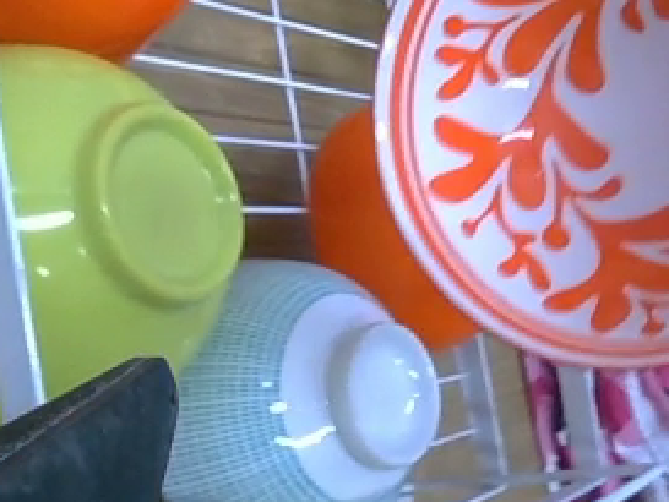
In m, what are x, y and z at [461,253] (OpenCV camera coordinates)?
(0.029, 0.001, 0.218)

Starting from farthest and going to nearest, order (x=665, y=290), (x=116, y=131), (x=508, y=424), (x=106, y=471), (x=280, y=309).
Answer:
1. (x=508, y=424)
2. (x=280, y=309)
3. (x=116, y=131)
4. (x=665, y=290)
5. (x=106, y=471)

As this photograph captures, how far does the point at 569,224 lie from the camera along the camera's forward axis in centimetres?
22.1

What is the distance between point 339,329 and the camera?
32.3 centimetres

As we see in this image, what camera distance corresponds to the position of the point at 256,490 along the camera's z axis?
0.994ft

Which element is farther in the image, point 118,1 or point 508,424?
point 508,424

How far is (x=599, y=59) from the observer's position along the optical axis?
0.23m

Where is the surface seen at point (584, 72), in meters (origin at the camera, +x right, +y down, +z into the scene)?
(0.060, -0.043, 0.226)

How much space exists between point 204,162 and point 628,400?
1.412 ft

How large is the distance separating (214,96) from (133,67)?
4.3 centimetres

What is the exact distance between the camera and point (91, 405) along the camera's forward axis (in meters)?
0.13

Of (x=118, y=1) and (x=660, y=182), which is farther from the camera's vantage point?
(x=118, y=1)

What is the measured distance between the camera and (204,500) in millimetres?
307

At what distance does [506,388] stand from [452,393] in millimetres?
58

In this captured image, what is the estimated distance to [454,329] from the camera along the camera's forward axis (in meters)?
0.39

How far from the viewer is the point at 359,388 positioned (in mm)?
308

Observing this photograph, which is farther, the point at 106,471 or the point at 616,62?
the point at 616,62

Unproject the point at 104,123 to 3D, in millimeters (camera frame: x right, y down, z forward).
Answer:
(-56, -31, 247)

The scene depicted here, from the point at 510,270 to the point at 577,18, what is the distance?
0.06 meters

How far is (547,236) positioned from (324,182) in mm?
179

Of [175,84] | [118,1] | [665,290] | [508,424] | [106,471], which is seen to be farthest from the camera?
[508,424]

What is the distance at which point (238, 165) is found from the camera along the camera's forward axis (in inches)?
17.04

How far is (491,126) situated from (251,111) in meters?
0.23
